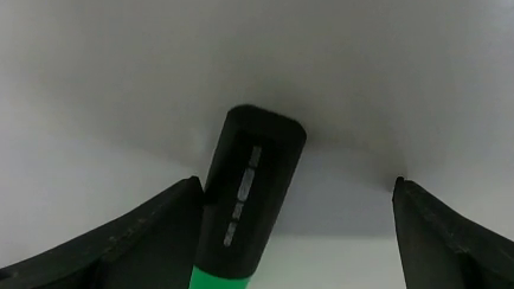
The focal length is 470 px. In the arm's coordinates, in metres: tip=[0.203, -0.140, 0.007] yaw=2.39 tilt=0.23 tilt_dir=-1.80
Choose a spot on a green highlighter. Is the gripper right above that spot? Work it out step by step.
Green highlighter: at (244, 201)
Going straight down, the gripper lands at: (298, 175)
Gap right in the image ≈ -0.016 m
Gap up in the image ≈ -0.001 m
Image right, in the arm's axes = (cos(yaw), sin(yaw)) = (cos(2.39), sin(2.39)) = (-0.731, 0.683)
Image up, in the arm's axes = (-sin(yaw), cos(yaw)) = (-0.683, -0.731)
Move = gap right * image right + gap up * image up = -0.016 * (-0.731, 0.683) + (-0.001) * (-0.683, -0.731) = (0.012, -0.010) m
New position = tip + move = (0.203, -0.140) + (0.012, -0.010) = (0.215, -0.150) m
Distance to move = sqrt(0.012^2 + (-0.010)^2) = 0.016 m
Lined up (within 0.02 m)? 0.016 < 0.02, so yes
